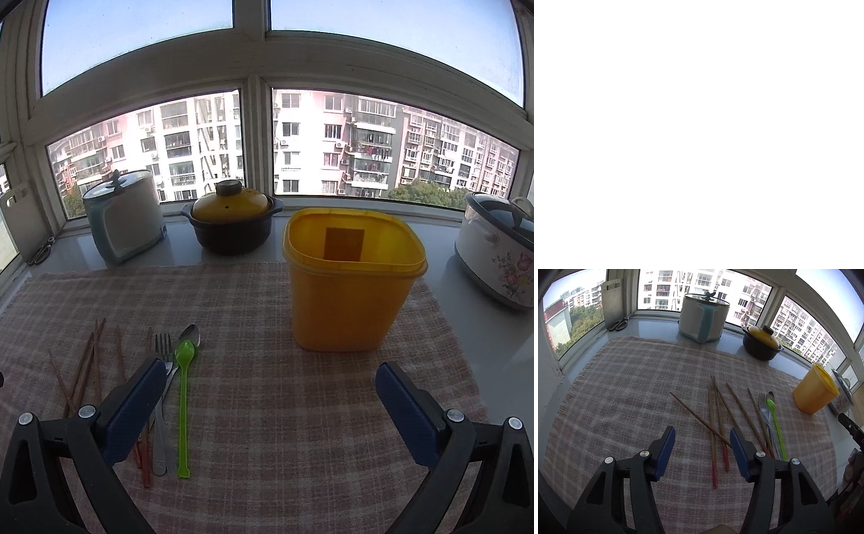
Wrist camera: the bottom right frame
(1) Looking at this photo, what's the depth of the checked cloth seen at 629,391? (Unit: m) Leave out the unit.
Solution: 0.241
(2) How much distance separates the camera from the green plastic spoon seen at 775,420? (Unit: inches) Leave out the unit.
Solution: 10.8
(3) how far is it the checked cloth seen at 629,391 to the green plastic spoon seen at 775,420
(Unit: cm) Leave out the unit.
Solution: 35.1
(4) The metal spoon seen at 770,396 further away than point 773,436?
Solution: Yes.
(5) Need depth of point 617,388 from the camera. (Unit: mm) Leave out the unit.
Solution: 237
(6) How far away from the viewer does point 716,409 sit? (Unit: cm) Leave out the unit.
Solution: 26.2
